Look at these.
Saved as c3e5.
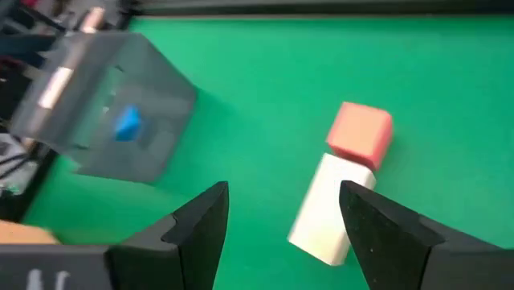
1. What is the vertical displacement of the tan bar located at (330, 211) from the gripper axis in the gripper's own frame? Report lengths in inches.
Moving 1.4 inches down aligns it.
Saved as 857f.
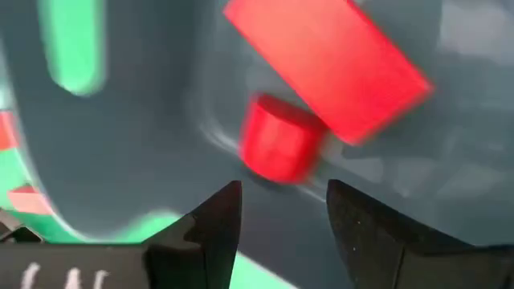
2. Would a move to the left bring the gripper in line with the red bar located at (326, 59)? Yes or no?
no
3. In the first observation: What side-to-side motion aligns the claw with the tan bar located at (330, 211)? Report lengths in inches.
Something like 1.3 inches right.
